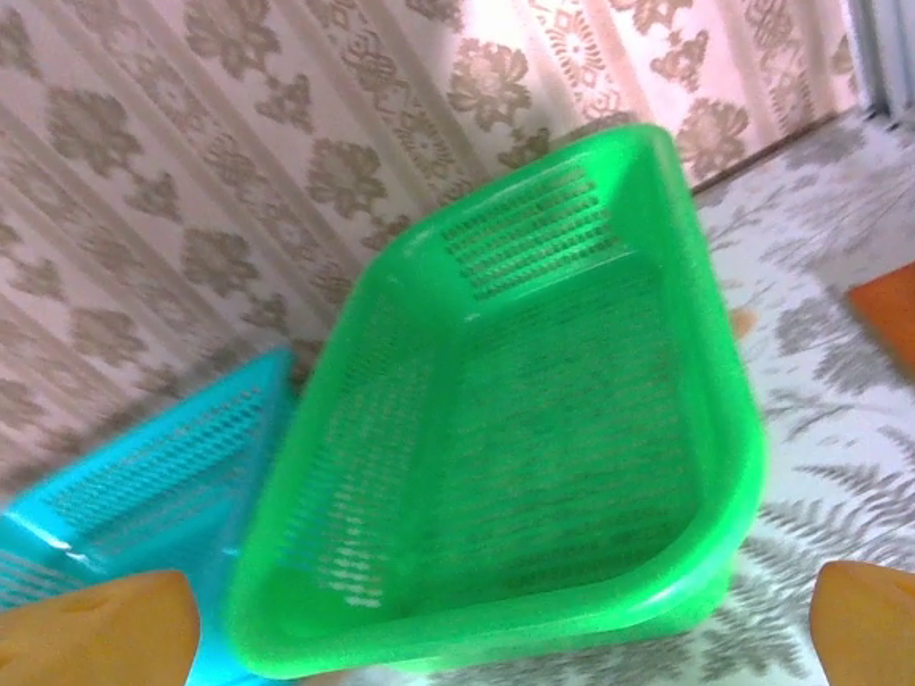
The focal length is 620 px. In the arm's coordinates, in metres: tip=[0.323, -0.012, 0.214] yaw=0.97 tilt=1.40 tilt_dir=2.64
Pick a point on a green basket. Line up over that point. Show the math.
Green basket: pixel (518, 466)
Going straight down, the gripper lands: below the image
Gap right in the image ≈ -0.093 m
Gap up in the image ≈ 0.229 m
Image right, in the arm's axes = (cos(yaw), sin(yaw)) = (cos(0.97), sin(0.97)) = (0.565, 0.825)
Image up, in the arm's axes = (-sin(yaw), cos(yaw)) = (-0.825, 0.565)
Move = gap right × image right + gap up × image up = -0.093 × (0.565, 0.825) + 0.229 × (-0.825, 0.565) = (-0.241, 0.053) m
Goal = tip + move = (0.323, -0.012) + (-0.241, 0.053) = (0.082, 0.041) m
Length of the move = √((-0.241)² + 0.053²) = 0.247 m
Already lined up (within 0.02 m)? 0.247 ≥ 0.02, so no
